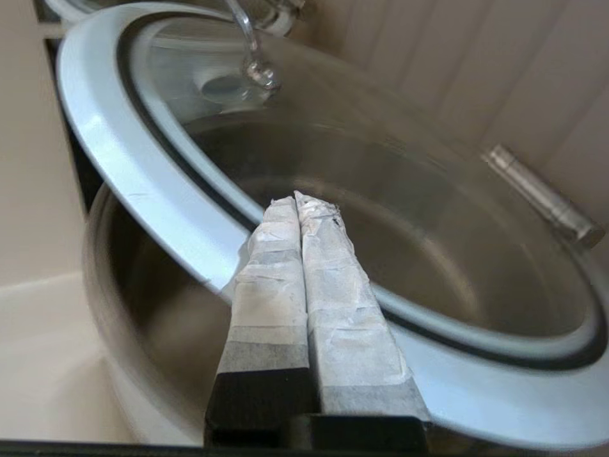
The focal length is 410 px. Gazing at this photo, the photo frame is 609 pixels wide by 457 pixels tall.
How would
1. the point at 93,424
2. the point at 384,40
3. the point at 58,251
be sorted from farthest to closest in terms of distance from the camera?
the point at 384,40, the point at 58,251, the point at 93,424

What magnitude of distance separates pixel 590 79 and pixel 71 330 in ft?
1.64

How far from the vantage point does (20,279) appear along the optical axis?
32.8 cm

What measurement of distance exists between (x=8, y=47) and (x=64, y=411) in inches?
26.22

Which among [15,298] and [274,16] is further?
[274,16]

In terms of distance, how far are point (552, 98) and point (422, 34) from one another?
0.625 feet

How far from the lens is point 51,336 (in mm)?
305

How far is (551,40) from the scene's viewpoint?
415 mm

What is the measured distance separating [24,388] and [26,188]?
0.743ft

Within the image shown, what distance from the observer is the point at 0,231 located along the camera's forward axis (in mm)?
359

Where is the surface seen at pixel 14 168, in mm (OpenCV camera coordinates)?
(-324, -68, 426)

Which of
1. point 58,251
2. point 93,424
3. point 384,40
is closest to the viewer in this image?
point 93,424

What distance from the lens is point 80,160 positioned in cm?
45.4

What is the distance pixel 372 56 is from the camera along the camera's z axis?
2.039 feet

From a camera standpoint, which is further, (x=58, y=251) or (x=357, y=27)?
(x=357, y=27)

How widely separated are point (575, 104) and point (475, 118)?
10.6 centimetres

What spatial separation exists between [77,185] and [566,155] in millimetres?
500

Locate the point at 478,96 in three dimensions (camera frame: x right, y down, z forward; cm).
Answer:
(19.7, -15.1, 49.0)

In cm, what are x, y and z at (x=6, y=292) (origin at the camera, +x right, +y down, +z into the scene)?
(-24.9, 5.4, 31.8)

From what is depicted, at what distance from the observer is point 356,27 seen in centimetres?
63.6

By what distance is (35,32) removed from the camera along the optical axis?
2.316 ft

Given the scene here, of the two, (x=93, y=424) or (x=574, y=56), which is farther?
(x=574, y=56)

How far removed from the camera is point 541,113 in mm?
435
